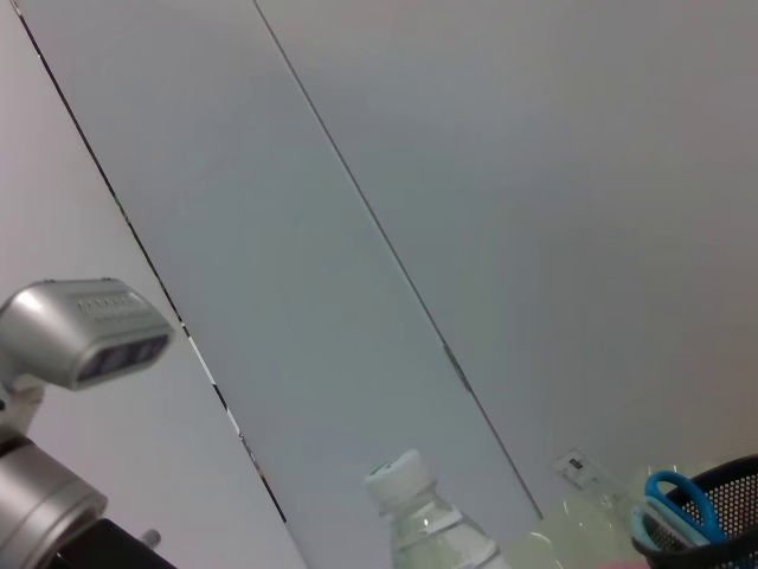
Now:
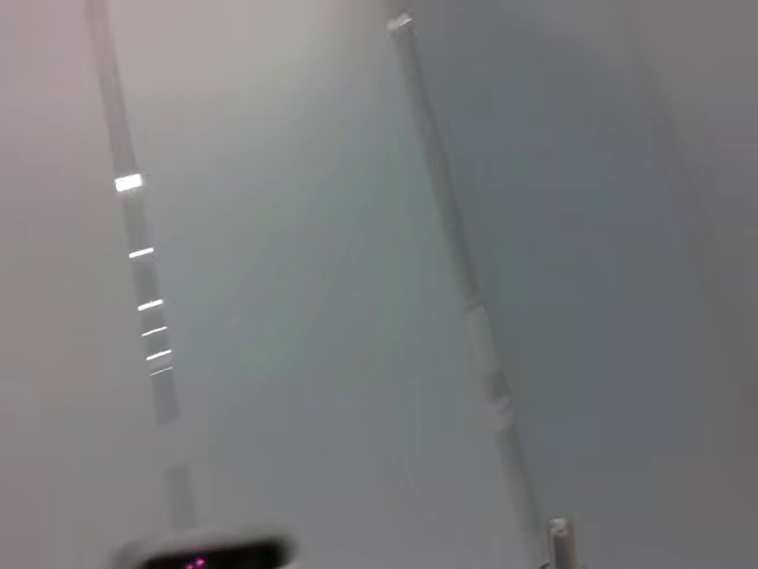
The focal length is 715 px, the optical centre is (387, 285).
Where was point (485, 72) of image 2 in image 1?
[146, 29]
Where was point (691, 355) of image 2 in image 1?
[372, 246]
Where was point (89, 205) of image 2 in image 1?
out of view
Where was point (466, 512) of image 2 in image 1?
[204, 474]
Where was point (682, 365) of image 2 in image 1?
[368, 258]
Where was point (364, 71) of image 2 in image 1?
[15, 46]
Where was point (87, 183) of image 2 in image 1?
out of view
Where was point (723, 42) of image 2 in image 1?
out of view
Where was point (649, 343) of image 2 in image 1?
[339, 248]
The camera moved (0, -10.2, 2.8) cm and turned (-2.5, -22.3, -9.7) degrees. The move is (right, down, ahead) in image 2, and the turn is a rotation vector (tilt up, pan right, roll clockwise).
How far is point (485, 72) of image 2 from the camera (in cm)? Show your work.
Match in image 1: (146, 29)
Lens distortion: small
Corrected for the turn = (146, 29) rotated by (2.5, 22.3, 9.7) degrees = (478, -9)
Shift in y = -9 - 72 = -81 px
Pixels from centre = -9 - 285 = -294 px
Depth = (focal length * move down - pixels from centre * move ahead) / shift = (715 * (-10.2) - (-294) * 2.8) / (-81) = (-7293 - (-823.2)) / (-81) = -6469.8 / (-81) = 79.9 cm
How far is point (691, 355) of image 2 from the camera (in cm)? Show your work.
Match in image 1: (372, 246)
Lens distortion: small
Corrected for the turn = (372, 246) rotated by (2.5, 22.3, 9.7) degrees = (672, 233)
Shift in y = 233 - 355 = -122 px
Pixels from centre = 233 - 285 = -52 px
Depth = (focal length * move down - pixels from centre * move ahead) / shift = (715 * (-10.2) - (-52) * 2.8) / (-122) = (-7293 - (-145.6)) / (-122) = -7147.4 / (-122) = 58.6 cm
